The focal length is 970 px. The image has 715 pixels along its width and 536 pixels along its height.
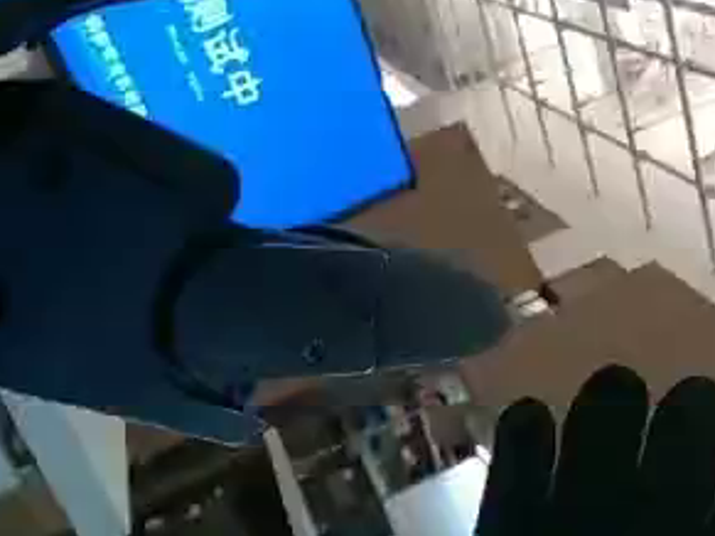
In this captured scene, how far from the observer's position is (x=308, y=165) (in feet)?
3.913

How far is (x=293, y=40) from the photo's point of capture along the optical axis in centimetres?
113.6

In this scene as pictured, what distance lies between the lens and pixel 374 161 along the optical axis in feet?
4.003

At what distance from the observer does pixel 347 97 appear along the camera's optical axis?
3.871 ft

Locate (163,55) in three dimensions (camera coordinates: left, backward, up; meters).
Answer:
(0.221, -1.096, 0.243)

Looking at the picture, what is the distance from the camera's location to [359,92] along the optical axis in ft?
3.883

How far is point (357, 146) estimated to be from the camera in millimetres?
1206

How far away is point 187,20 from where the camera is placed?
3.580 ft

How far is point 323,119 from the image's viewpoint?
1.180 metres

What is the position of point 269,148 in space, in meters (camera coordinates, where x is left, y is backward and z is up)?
(0.106, -1.171, 0.145)

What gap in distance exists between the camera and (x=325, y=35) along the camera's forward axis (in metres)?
1.145
